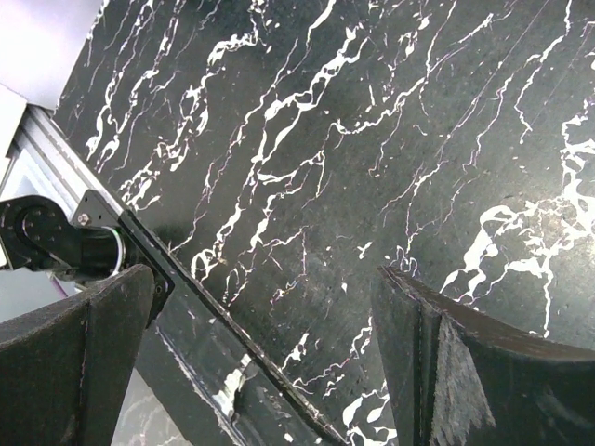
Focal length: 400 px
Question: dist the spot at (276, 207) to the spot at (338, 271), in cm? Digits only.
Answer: 8.4

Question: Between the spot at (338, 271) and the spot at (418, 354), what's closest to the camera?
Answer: spot at (418, 354)

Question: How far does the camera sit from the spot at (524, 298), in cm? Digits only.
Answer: 26.9

